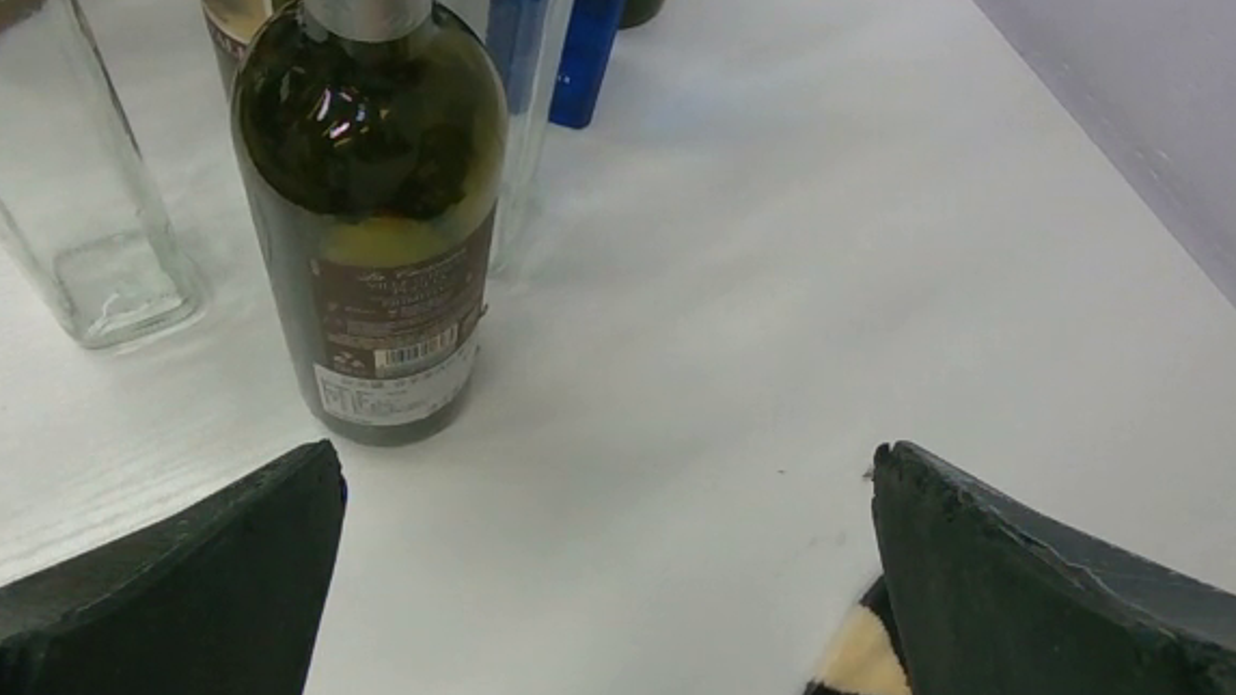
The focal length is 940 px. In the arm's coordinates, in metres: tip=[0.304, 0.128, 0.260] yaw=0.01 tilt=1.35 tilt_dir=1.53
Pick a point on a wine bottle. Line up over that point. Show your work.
Wine bottle: pixel (367, 93)
Going straight down, the gripper lands at: (470, 670)
Offset right in the image ≈ -0.049 m
Offset up in the image ≈ 0.103 m
Image right, in the arm's axes = (cos(yaw), sin(yaw)) = (cos(0.01), sin(0.01)) = (1.000, 0.010)
Image up, in the arm's axes = (-sin(yaw), cos(yaw)) = (-0.010, 1.000)
Move = offset right × image right + offset up × image up = -0.049 × (1.000, 0.010) + 0.103 × (-0.010, 1.000) = (-0.050, 0.103) m
New position = tip + move = (0.304, 0.128) + (-0.050, 0.103) = (0.254, 0.231) m
Distance to move = √((-0.050)² + 0.103²) = 0.114 m
Lined up to begin with (within 0.02 m)? 0.114 ≥ 0.02, so no
